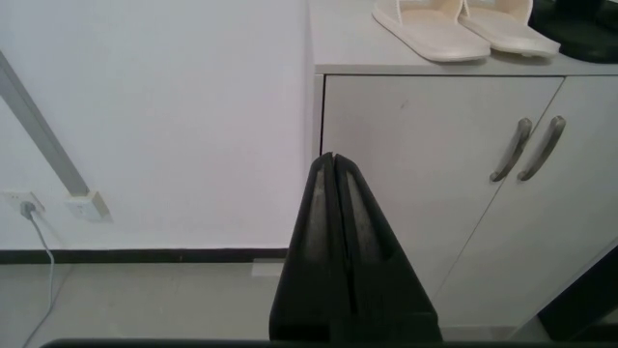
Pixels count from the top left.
pixel (144,316) depth value: 70 centimetres
which farther pixel (594,251) or pixel (55,209): Pixel (55,209)
farthest of pixel (203,270) and pixel (570,278): Pixel (203,270)
3D dist pixel (110,148) to pixel (594,251): 79 centimetres
pixel (231,147) observed depth: 57 centimetres
camera depth of pixel (110,148): 56 centimetres
